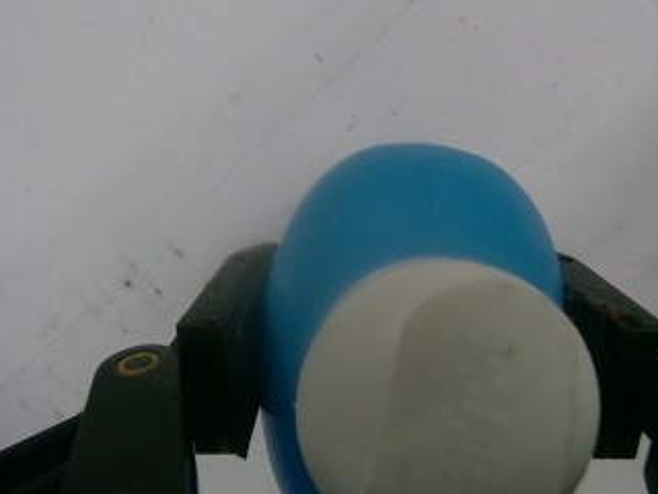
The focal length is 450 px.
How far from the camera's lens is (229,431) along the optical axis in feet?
0.24

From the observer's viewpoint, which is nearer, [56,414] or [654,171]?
[654,171]

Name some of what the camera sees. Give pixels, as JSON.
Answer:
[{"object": "blue bottle", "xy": [410, 225]}]

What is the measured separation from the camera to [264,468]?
0.24m

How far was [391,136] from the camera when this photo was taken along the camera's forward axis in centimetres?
23.0

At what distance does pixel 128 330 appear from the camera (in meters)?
0.24

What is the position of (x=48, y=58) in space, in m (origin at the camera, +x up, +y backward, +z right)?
(0.098, -0.239, -0.146)

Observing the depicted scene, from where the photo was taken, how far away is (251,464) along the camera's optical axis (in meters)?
0.24

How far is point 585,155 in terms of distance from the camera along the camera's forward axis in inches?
8.85

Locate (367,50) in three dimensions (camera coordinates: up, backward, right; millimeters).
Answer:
(101, -229, 20)

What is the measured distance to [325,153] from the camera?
0.23 metres

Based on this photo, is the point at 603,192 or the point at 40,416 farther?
the point at 40,416

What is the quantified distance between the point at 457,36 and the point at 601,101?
0.08 metres

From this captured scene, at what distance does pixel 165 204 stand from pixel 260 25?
0.10 meters

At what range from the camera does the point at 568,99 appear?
8.81 inches

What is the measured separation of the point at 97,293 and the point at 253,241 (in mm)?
88

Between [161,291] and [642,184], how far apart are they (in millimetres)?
259
